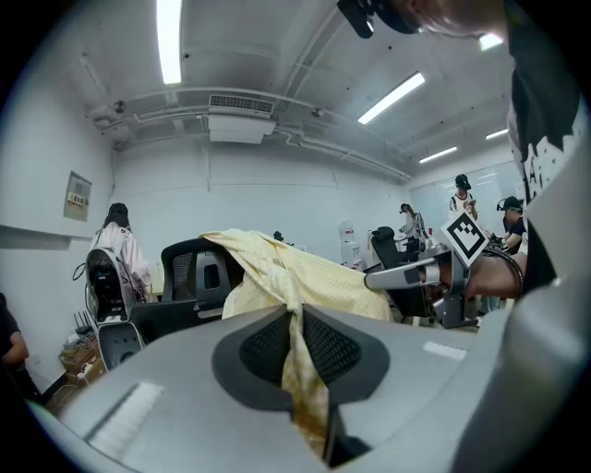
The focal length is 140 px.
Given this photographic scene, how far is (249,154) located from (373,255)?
3020 mm

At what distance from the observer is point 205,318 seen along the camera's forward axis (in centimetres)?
22.6

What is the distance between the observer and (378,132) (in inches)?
117.06

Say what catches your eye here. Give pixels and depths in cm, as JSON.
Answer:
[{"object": "black chair", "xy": [180, 268], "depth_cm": 27.8}]

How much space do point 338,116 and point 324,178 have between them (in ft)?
4.341

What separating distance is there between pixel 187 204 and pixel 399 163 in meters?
6.247

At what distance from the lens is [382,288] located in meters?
0.172

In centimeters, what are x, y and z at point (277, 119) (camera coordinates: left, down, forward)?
(29.9, -193.7, 193.3)

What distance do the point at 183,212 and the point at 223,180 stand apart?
0.816 meters

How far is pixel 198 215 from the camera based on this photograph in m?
1.863

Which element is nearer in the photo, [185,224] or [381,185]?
[185,224]

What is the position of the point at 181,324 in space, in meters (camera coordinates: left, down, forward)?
(0.255, 0.202, 0.226)

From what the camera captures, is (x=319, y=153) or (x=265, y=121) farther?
(x=319, y=153)

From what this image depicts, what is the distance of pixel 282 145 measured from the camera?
8.403ft

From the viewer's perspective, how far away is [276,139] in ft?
8.237

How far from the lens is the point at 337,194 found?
3.083m

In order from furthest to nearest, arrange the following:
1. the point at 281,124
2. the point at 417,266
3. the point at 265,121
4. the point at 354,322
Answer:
the point at 281,124 → the point at 265,121 → the point at 417,266 → the point at 354,322

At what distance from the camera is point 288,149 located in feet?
8.597
